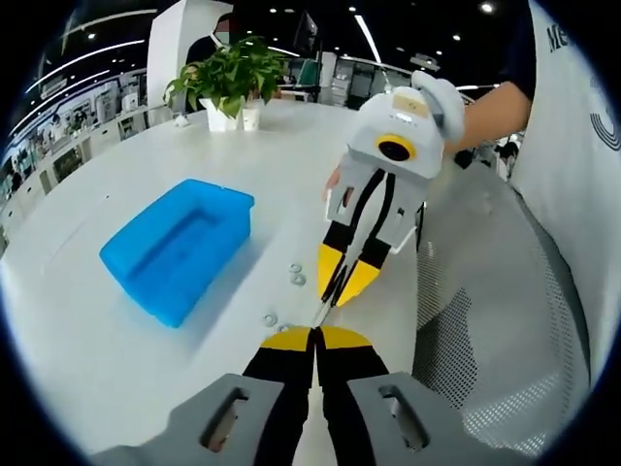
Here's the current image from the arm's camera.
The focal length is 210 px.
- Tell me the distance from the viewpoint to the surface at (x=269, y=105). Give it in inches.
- 45.7 in
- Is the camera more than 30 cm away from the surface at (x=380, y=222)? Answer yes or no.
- no
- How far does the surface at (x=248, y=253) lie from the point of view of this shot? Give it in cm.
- 23.2 cm
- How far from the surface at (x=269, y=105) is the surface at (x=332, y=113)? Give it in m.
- 0.430 m
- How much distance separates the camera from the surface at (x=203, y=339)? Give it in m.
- 0.149 m
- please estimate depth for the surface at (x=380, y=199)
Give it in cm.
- 37.1 cm
